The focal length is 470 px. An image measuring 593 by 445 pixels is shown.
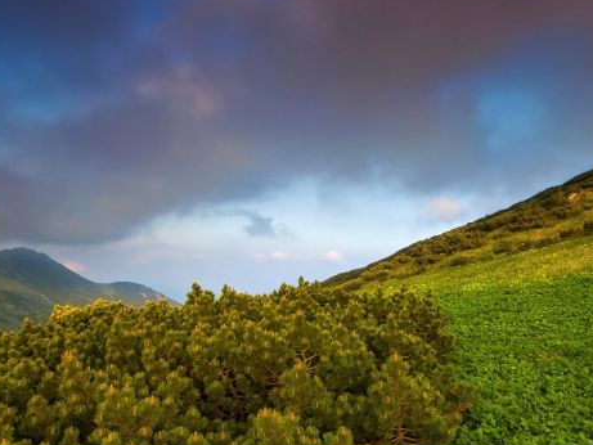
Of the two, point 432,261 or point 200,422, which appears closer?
point 200,422

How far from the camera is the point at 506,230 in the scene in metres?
47.7

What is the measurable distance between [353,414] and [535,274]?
871 inches

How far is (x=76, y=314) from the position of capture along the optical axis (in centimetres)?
1397

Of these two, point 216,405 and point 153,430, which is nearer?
point 153,430

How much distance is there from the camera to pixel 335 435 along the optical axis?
7.53 metres

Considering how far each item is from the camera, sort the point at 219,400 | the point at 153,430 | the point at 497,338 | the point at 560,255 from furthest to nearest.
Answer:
the point at 560,255 > the point at 497,338 > the point at 219,400 > the point at 153,430

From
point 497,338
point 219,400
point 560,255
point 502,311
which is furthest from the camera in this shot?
point 560,255

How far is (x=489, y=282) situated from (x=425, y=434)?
70.9ft

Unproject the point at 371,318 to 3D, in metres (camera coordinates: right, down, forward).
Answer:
(2.14, 2.81, 13.53)

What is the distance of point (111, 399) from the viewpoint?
696 centimetres

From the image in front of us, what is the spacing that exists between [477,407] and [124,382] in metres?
8.78

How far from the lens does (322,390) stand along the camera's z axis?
8573 mm

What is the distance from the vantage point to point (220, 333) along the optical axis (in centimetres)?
984

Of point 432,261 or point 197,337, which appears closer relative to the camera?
point 197,337

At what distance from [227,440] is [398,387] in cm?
340

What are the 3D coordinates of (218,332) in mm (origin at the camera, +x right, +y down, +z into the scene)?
(-1667, 2365, 9855)

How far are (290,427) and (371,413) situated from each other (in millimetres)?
2449

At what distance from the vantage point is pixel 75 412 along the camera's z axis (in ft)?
25.6

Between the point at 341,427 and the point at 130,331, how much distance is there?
5.25 meters

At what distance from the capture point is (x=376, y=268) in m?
58.5

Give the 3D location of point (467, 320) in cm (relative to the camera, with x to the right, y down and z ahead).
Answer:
(778, 458, 2151)

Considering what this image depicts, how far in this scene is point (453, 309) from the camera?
2431 centimetres
